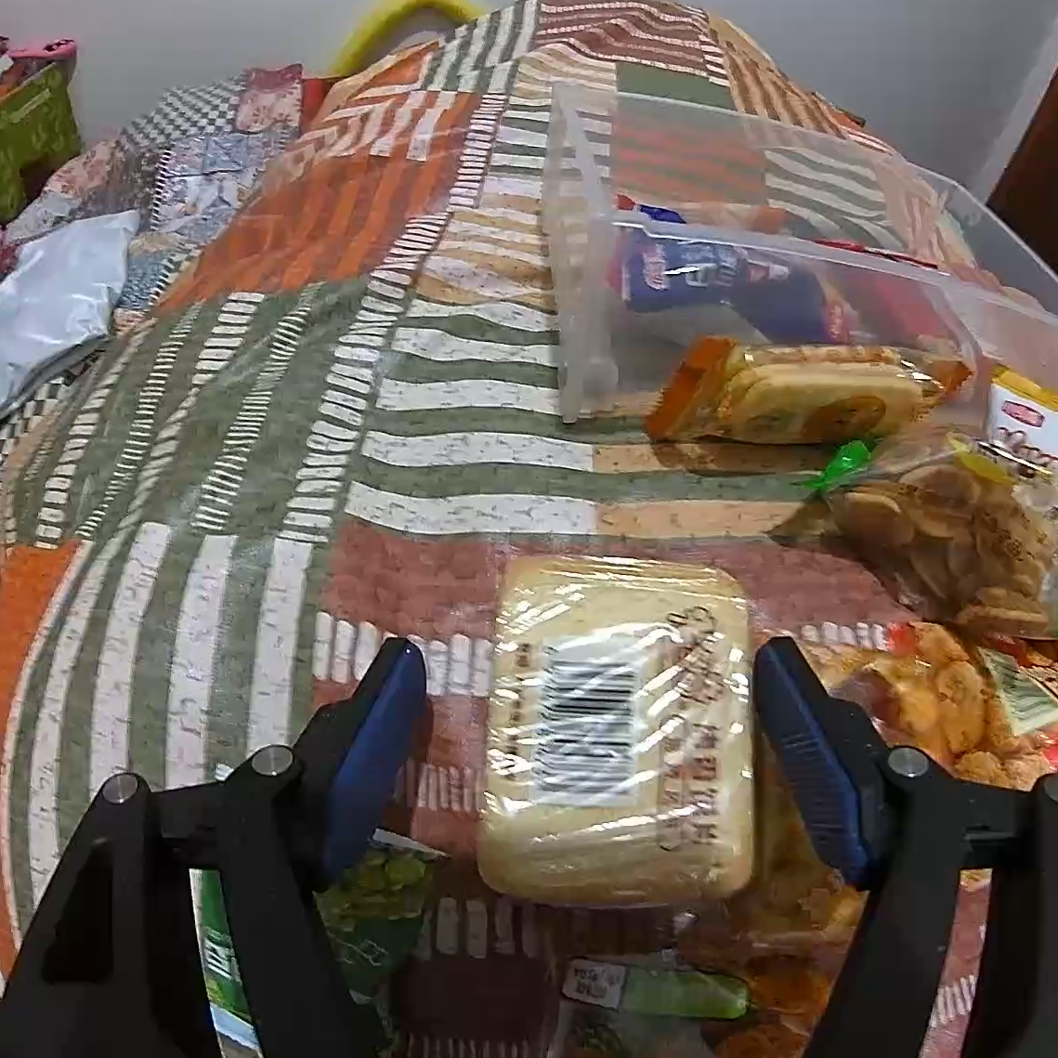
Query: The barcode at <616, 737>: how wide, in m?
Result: around 0.018 meters
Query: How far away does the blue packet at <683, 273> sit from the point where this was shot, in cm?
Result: around 14.9 centimeters
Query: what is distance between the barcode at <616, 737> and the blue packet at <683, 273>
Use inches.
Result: around 4.7 inches
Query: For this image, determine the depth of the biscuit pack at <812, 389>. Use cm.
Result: around 16.0 centimeters
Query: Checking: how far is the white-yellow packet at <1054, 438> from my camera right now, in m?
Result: around 0.165 meters
